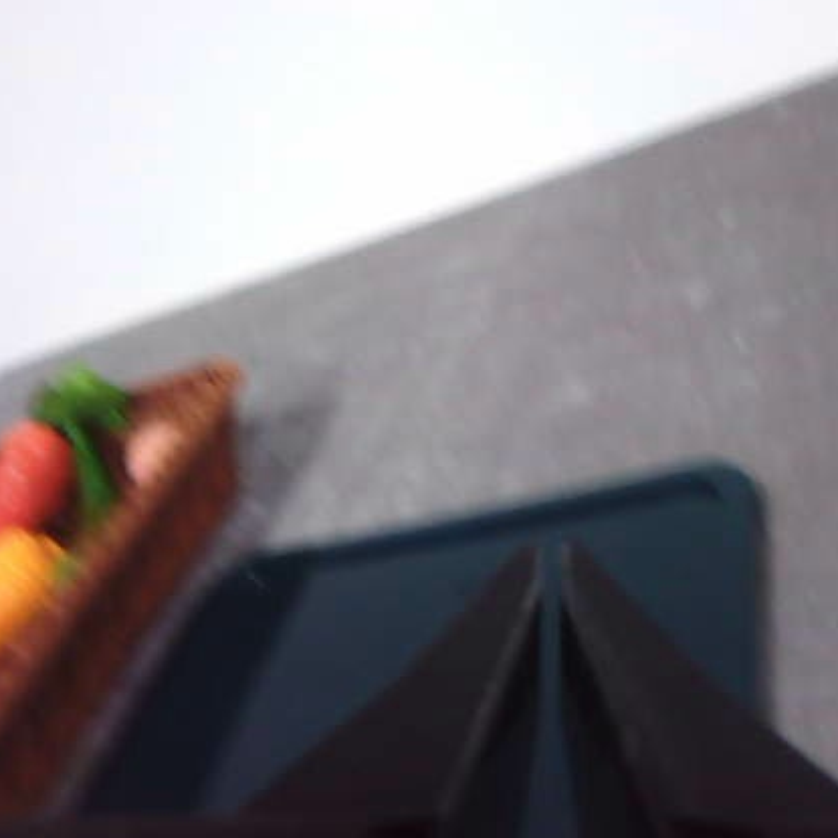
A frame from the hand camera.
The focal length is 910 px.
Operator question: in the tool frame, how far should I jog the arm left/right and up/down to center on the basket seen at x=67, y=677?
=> 7.9 inches left, then 7.7 inches down
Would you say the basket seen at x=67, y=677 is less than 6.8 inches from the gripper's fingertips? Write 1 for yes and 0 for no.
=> 0
